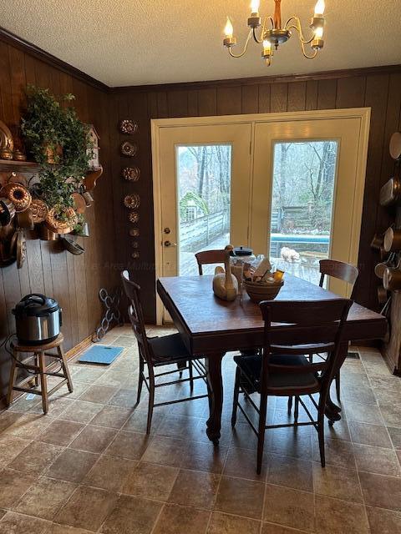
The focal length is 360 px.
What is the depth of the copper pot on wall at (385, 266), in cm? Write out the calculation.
Edge pixels: (375, 275), (394, 256)
Real size ≈ 23.5 cm
Apparent size = √((394 - 375)² + (275 - 256)²) = 27 px
Distance = focal length × real size / apparent size = 360 × 23.5 / 27 = 313.3 cm
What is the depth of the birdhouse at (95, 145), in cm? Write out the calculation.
Edge pixels: (94, 127), (94, 170)
Real size ≈ 36.5 cm
Apparent size = 170 - 127 = 43 px
Distance = focal length × real size / apparent size = 360 × 36.5 / 43 = 305.6 cm
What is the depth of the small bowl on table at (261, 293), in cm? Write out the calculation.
Edge pixels: (244, 285), (283, 284)
Real size ≈ 23.3 cm
Apparent size = √((283 - 244)² + (285 - 284)²) = 39 px
Distance = focal length × real size / apparent size = 360 × 23.3 / 39 = 215.1 cm
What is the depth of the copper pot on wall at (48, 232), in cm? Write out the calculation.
Edge pixels: (37, 223), (55, 240)
Real size ≈ 17.8 cm
Apparent size = √((55 - 37)² + (240 - 223)²) = 25 px
Distance = focal length × real size / apparent size = 360 × 17.8 / 25 = 256.3 cm
